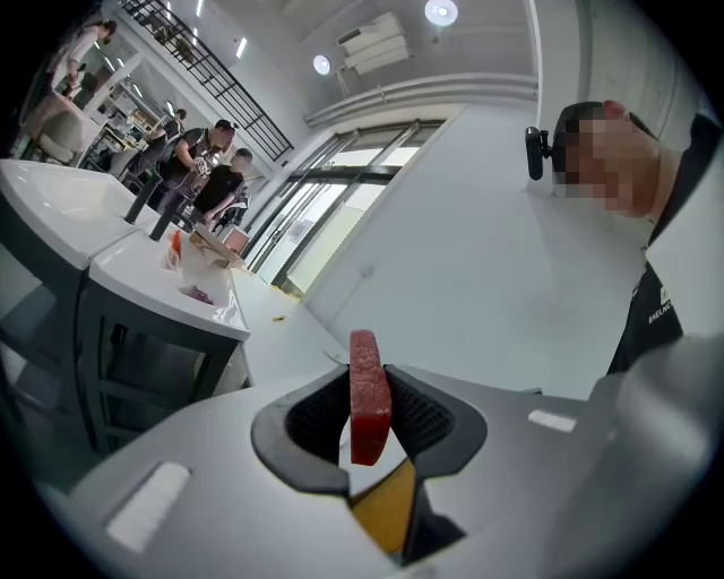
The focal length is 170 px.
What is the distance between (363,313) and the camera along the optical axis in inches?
41.70

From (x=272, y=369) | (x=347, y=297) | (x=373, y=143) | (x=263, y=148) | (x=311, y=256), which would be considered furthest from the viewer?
(x=263, y=148)

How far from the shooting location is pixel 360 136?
10.158 feet

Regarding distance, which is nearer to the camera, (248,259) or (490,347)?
(490,347)

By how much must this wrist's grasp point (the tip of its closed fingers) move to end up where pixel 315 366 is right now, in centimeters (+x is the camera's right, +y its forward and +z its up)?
(-16.5, 40.5, -21.6)

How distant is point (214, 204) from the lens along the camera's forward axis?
1371mm

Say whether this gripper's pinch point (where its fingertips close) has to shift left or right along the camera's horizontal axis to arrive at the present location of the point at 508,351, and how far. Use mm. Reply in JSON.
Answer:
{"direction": "right", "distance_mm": 683}

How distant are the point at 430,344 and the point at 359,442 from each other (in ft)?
2.81

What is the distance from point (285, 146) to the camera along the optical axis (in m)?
3.52

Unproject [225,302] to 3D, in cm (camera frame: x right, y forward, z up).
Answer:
(-41.0, 42.8, -5.4)

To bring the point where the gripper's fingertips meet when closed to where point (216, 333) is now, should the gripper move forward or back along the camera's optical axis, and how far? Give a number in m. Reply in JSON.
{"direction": "forward", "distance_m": 0.213}

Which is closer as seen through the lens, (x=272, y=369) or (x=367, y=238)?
(x=272, y=369)

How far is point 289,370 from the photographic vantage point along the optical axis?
0.41 meters

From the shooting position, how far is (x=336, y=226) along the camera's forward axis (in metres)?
2.01

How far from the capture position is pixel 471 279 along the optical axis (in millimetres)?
852

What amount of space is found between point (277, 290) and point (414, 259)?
93.6 centimetres

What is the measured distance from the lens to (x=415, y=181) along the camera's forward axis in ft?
4.33

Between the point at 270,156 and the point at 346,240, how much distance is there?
14.016 ft

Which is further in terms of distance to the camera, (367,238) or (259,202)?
(259,202)

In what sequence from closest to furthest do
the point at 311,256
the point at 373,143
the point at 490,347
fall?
the point at 490,347, the point at 311,256, the point at 373,143

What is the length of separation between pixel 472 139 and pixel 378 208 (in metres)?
1.30

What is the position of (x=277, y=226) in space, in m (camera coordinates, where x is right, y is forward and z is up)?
(-1.448, 2.644, 0.982)

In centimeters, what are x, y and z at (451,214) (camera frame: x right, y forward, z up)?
(61.1, 105.5, 48.6)

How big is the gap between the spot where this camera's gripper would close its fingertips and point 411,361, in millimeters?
833

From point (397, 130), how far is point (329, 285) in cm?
326.3

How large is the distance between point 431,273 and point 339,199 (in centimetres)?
169.8

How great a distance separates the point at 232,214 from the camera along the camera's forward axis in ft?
9.25
